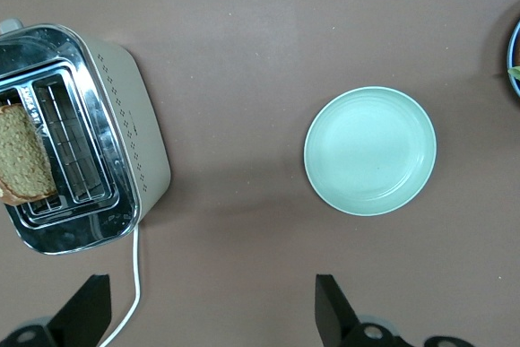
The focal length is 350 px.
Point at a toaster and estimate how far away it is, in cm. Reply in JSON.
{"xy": [78, 85], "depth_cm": 36.4}
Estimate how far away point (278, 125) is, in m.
0.547
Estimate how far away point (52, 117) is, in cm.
38.6
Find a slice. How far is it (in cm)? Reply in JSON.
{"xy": [6, 151], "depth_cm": 35.4}
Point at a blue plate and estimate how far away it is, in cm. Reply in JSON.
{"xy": [371, 141], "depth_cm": 54.0}
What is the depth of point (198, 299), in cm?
59.9
